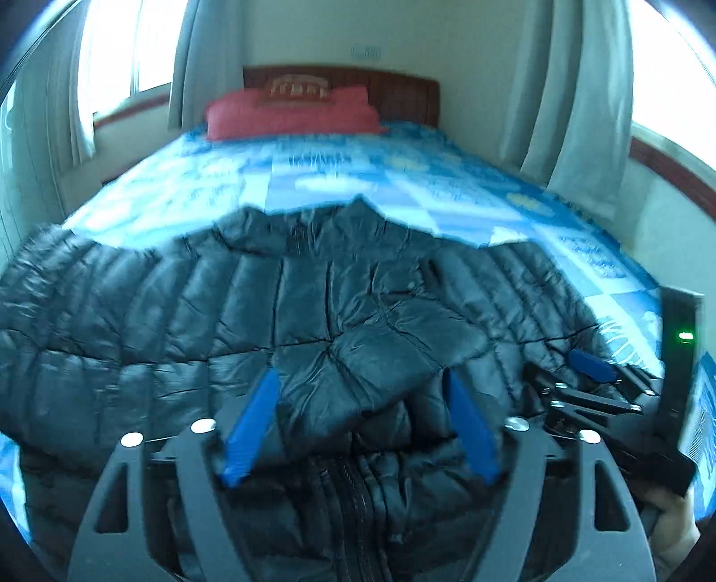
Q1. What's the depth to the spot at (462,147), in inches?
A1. 47.8 inches.

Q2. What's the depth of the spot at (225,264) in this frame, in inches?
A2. 10.1 inches.

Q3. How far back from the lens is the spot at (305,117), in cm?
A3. 100.6 centimetres.

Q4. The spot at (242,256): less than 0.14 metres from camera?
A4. No.

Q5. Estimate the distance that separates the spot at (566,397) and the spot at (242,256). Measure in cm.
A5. 30.9 centimetres.

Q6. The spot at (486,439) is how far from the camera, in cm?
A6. 6.7 centimetres.

